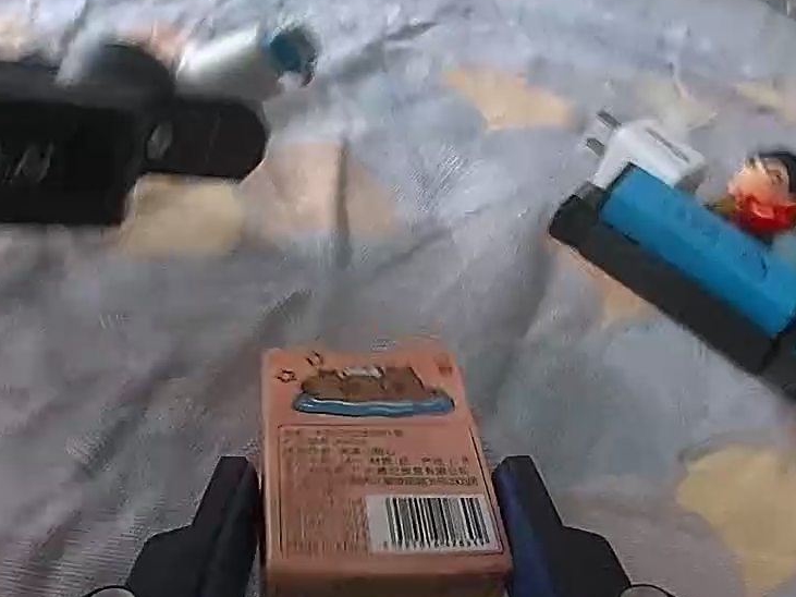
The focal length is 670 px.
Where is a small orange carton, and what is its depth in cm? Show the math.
Position in the image: (381, 516)
Endpoints: (264, 491), (491, 487)
Size in the image = √((491 - 264)² + (491 - 487)²) = 227 px
True size ≈ 3.8 cm
Depth = focal length × true size / size in the image = 670 × 3.8 / 227 = 11.2 cm
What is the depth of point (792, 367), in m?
0.169
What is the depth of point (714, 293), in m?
0.180
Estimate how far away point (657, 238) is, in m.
0.185
